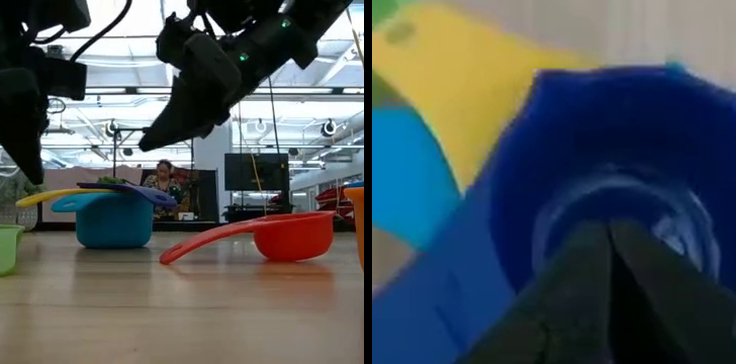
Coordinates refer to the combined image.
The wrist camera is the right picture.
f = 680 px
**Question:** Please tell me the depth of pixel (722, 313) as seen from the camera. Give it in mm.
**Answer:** 75 millimeters.

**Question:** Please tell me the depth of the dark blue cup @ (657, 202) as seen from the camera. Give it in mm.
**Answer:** 168 millimeters.

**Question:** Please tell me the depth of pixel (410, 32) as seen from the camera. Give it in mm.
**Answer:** 184 millimeters.

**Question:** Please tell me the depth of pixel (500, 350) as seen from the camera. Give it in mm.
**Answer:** 66 millimeters.

